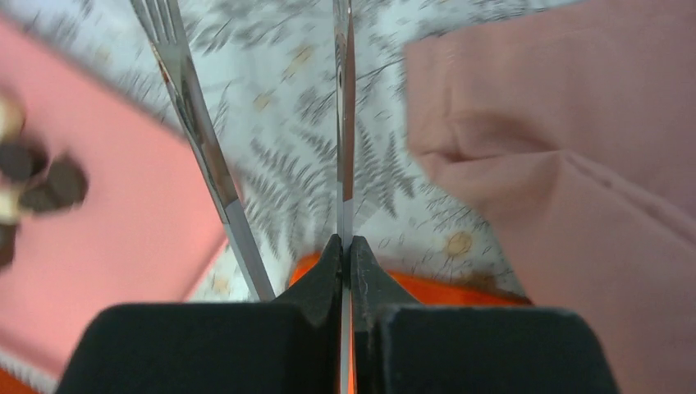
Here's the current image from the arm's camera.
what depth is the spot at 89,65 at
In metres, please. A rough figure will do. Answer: Looks like 0.23 m.
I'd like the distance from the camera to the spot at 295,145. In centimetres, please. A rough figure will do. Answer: Estimated at 25 cm.
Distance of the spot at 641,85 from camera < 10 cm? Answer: no
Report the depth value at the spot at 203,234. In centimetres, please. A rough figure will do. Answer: It's roughly 26 cm from the lens.
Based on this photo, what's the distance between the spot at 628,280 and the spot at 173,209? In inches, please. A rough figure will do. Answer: It comes to 11 in.
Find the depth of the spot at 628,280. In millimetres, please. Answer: I'd estimate 164 mm.
